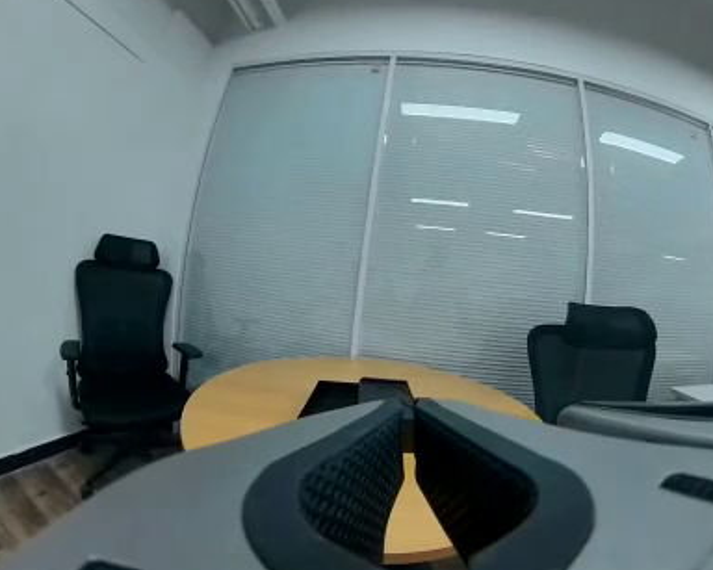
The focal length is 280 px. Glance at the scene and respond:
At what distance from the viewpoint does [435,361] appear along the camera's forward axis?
121.5 cm

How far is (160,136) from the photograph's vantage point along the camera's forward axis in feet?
4.623

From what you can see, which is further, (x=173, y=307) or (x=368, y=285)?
(x=173, y=307)

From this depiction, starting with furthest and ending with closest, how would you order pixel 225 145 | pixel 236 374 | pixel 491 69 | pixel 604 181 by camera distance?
pixel 225 145, pixel 491 69, pixel 604 181, pixel 236 374

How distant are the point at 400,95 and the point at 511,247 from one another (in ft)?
3.241

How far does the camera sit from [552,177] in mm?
1099

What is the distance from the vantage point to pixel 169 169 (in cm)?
153.3

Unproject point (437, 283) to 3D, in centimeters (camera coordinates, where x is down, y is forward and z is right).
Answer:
(-0.7, 122.4, 36.2)

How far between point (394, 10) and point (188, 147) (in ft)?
5.071

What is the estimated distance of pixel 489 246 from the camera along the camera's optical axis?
1.172 m

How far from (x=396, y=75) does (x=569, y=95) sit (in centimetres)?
98.3

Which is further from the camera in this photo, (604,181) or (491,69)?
(491,69)

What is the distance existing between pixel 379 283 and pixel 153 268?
122.9 centimetres

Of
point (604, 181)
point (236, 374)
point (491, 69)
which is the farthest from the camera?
point (491, 69)

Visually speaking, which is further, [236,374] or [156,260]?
[156,260]

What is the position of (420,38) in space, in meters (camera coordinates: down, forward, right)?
(-1.437, 1.260, 0.314)

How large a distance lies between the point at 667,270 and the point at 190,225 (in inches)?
104.57

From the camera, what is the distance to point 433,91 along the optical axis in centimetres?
124.9

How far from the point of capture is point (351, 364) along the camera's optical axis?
1134 millimetres

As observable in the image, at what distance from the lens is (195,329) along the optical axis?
152.8cm

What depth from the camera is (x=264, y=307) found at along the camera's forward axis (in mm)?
1419

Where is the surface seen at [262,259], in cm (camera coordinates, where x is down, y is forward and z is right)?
(-13.0, 143.0, -48.1)

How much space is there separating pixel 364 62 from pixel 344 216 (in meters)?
0.941
